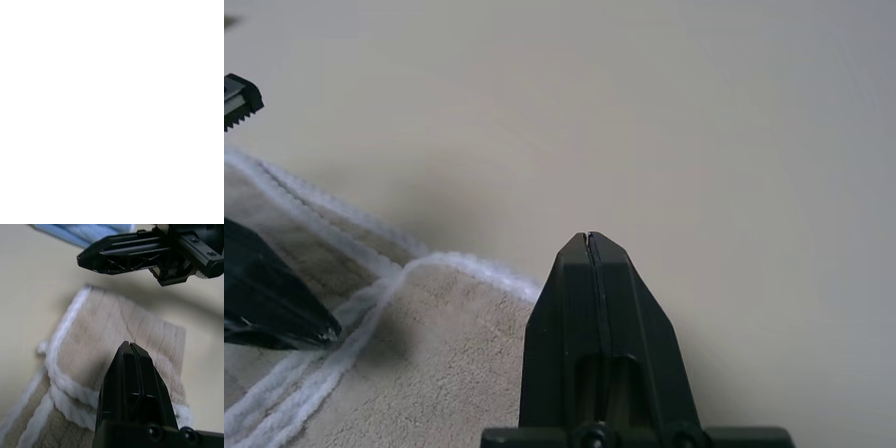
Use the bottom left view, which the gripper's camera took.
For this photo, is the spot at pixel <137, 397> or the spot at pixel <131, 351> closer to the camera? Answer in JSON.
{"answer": "spot at pixel <137, 397>"}
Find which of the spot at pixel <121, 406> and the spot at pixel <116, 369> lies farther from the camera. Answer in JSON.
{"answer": "spot at pixel <116, 369>"}
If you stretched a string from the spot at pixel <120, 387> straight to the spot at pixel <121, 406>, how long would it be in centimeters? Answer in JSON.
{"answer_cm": 1.0}
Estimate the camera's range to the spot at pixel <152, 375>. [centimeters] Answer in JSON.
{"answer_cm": 9.7}
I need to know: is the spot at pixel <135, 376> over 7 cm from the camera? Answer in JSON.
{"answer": true}
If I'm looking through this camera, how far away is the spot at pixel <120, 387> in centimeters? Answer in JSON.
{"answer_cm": 8.9}
